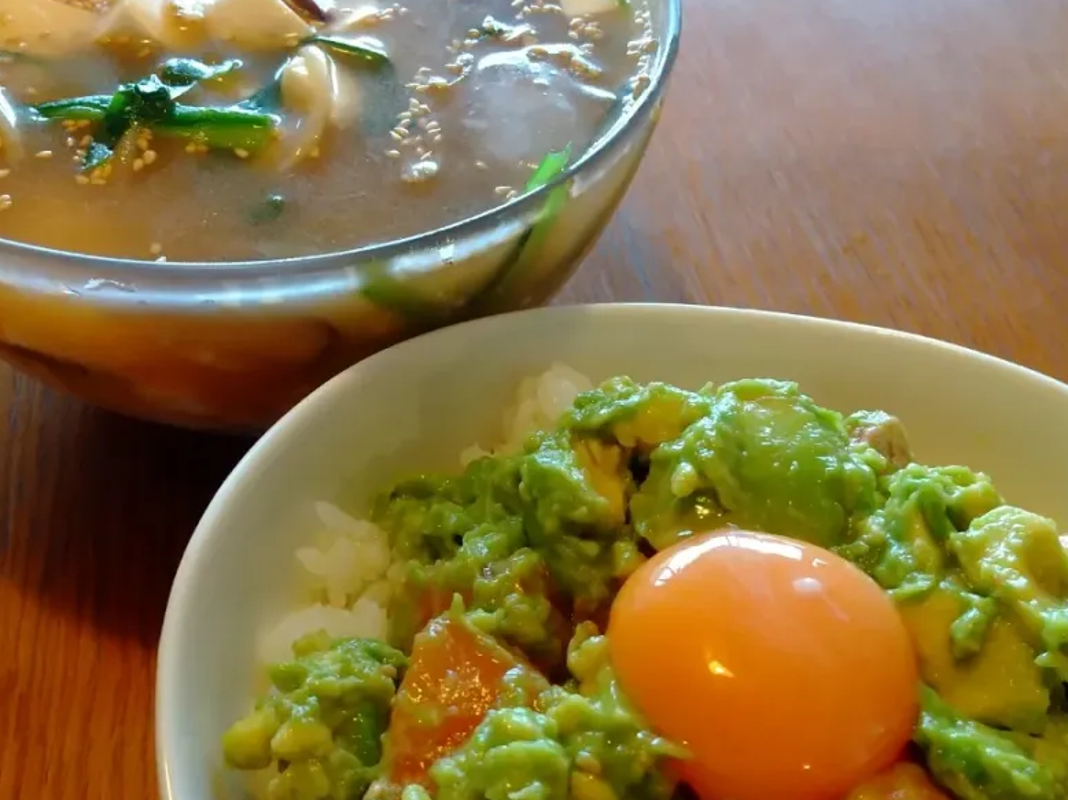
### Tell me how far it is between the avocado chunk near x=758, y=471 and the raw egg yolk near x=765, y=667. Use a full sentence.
The avocado chunk near x=758, y=471 and the raw egg yolk near x=765, y=667 are 29 mm apart.

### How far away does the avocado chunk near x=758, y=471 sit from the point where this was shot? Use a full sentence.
The depth of the avocado chunk near x=758, y=471 is 242 mm.

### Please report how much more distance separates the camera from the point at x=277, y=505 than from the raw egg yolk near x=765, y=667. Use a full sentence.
Along the depth axis, the point at x=277, y=505 lies beyond the raw egg yolk near x=765, y=667 by 37 mm.

